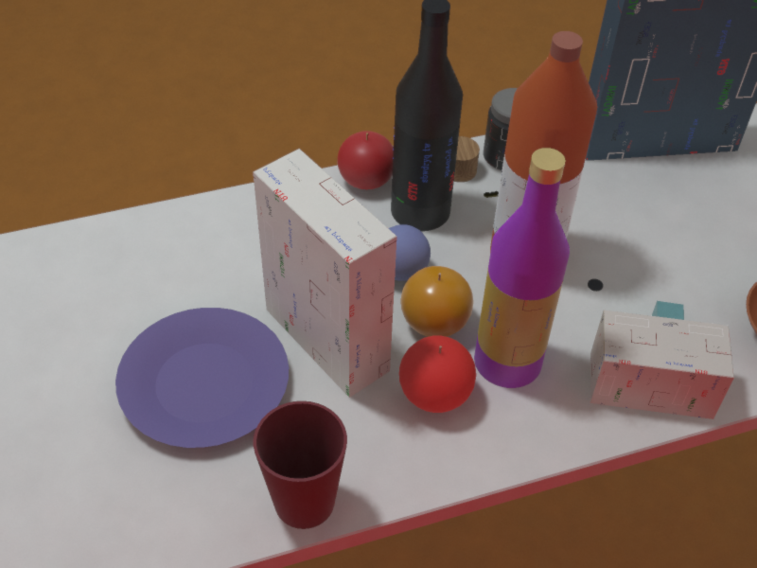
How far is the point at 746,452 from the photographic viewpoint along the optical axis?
2020mm

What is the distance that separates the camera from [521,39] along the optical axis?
2.910 m

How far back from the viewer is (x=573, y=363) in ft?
3.695

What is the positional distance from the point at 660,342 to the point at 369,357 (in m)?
0.303

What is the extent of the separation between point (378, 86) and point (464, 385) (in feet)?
6.022

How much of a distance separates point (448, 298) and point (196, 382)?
28.8cm

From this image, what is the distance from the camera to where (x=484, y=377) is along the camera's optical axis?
3.642 feet

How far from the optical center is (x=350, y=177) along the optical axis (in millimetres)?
1266

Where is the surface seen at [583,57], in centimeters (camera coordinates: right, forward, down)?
(58.1, 286.0, -64.3)

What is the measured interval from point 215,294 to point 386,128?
1535 mm

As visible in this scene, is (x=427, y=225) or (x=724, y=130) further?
(x=724, y=130)

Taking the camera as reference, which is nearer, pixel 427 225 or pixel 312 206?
pixel 312 206

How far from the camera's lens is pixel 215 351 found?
1121 millimetres

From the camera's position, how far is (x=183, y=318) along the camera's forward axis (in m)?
1.135

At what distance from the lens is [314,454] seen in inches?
39.23

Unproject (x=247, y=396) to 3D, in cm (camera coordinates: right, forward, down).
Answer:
(-14.1, 108.3, 12.1)

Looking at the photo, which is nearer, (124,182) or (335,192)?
(335,192)
